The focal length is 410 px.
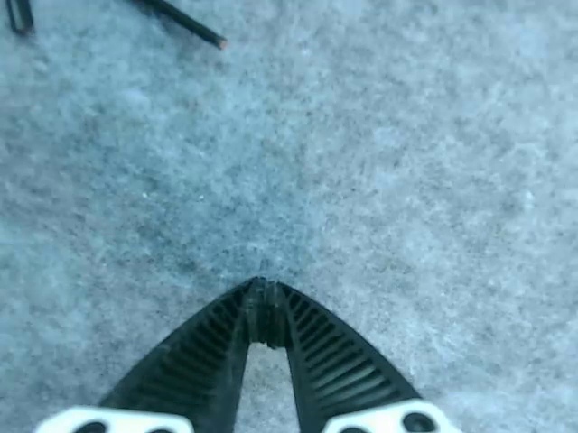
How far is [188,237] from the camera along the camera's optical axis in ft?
0.399

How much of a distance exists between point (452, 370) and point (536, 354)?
0.029 metres

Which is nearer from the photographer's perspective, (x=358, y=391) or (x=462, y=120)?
(x=358, y=391)

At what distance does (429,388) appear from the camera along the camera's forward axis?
13.3cm

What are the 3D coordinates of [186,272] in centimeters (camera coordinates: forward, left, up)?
(12.3, 3.4, -1.7)

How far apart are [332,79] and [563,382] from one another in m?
0.126

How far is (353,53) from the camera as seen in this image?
117 mm

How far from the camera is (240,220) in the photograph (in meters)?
0.122

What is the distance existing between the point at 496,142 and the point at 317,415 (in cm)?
9.3

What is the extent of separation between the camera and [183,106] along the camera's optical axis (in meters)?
0.117

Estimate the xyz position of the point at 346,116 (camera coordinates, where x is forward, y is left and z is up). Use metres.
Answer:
(0.119, -0.014, 0.029)

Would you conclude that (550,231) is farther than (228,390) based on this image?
Yes

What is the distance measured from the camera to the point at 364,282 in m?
0.127

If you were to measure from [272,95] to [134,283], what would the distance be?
7.0 centimetres

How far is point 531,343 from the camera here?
5.28 inches

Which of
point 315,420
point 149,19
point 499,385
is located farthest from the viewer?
point 499,385

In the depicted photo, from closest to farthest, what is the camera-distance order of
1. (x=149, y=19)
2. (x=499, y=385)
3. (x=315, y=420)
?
(x=315, y=420), (x=149, y=19), (x=499, y=385)

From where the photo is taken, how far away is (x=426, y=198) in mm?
124

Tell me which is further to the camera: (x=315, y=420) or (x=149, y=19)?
(x=149, y=19)

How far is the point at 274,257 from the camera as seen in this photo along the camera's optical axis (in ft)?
0.406

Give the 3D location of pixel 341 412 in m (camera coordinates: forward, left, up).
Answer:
(0.080, -0.009, -0.038)

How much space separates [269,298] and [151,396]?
0.040m

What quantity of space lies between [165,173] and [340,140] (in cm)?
5.2
